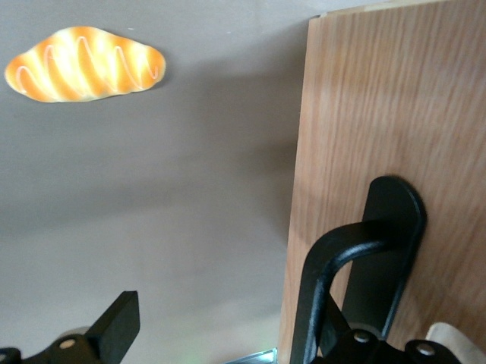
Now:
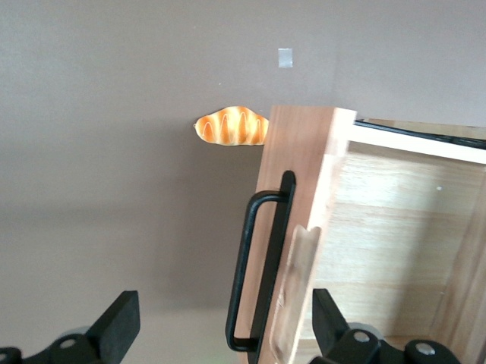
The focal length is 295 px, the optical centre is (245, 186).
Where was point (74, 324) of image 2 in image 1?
out of view
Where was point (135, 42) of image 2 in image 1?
out of view
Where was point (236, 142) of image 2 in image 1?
[93, 95]
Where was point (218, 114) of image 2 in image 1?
[38, 49]
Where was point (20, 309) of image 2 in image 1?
out of view
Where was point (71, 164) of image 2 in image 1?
out of view
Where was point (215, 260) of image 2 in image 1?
[132, 262]
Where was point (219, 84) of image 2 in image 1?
out of view
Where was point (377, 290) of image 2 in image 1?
hidden
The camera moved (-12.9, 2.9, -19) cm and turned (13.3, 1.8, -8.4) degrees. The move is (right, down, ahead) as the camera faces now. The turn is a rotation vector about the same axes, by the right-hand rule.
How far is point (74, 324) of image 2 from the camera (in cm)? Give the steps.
In image 1: out of view, so can't triangulate
Estimated depth: about 52.4 cm
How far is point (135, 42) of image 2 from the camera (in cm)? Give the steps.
In image 1: out of view, so can't triangulate
Estimated depth: about 43.1 cm
